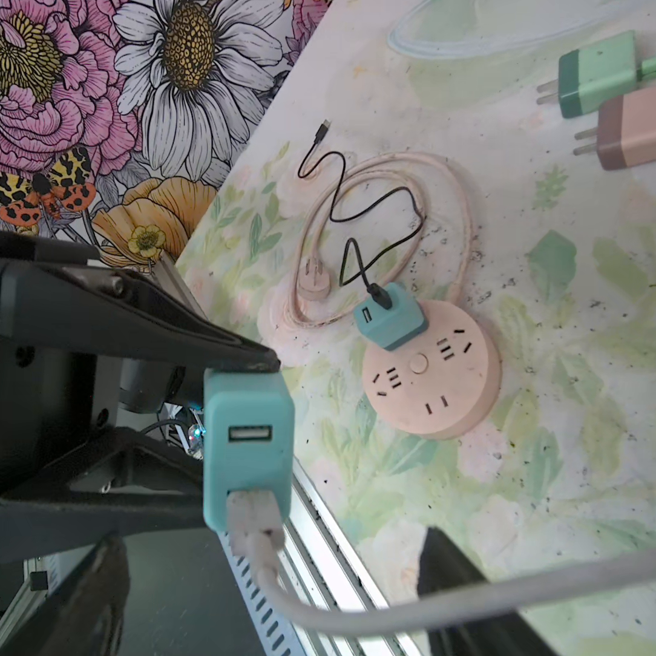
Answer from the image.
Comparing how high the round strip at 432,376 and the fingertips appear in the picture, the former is higher.
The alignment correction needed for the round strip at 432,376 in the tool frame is 124 mm right and 87 mm down.
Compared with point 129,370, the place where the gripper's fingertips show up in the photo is lower.
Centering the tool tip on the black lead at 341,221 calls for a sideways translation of 81 mm right.
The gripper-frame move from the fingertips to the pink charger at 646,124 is 245 mm right, 75 mm up and 224 mm forward.
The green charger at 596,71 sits 378 mm from the gripper's fingertips.
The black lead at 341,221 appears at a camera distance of 450 mm.
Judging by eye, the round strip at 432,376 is 308 mm from the camera.
